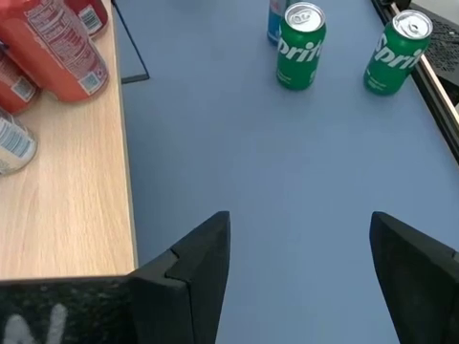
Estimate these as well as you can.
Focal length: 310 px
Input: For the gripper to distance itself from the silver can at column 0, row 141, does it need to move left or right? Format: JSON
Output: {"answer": "right"}
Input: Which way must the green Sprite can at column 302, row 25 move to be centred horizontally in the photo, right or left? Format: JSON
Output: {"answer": "left"}
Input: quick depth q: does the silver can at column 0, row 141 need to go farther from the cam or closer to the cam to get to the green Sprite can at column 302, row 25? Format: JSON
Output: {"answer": "farther"}
